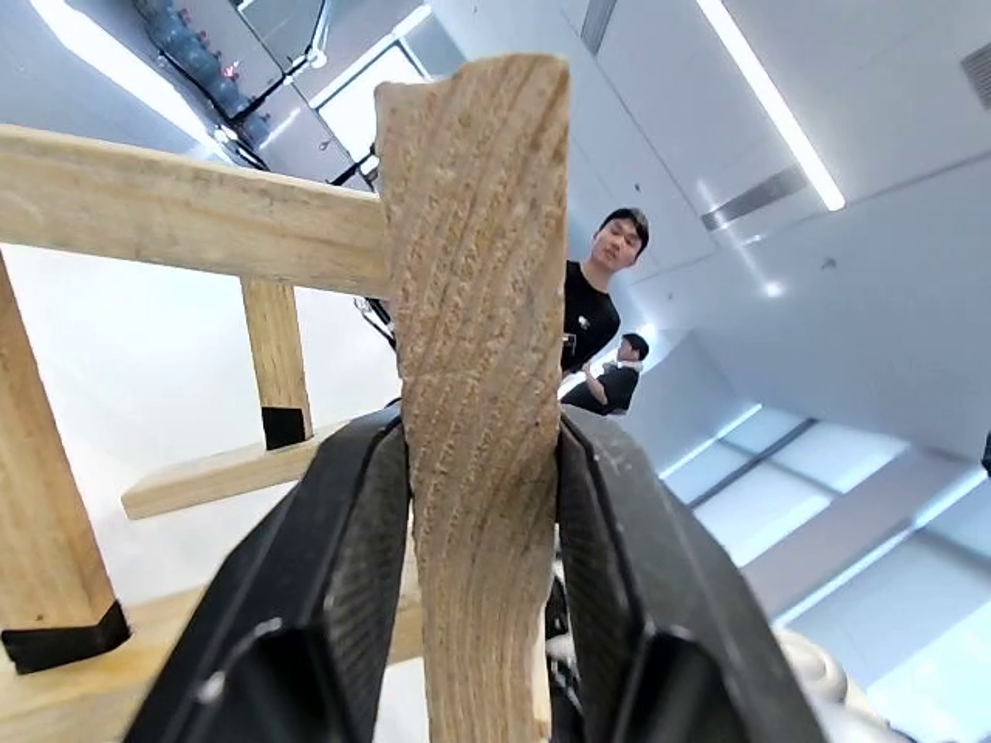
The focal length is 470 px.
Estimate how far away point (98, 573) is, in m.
0.123
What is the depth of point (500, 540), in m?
0.089
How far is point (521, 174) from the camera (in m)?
0.076
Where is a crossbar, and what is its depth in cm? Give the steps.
Location: (186, 211)
Opposite edges: (184, 268), (200, 161)
Size in the image = √((200 - 184)² + (268 - 161)²) = 108 px
Physical size ≈ 2.3 cm
Distance from the camera = focal length · physical size / size in the image = 470 · 2.3 / 108 = 10.0 cm
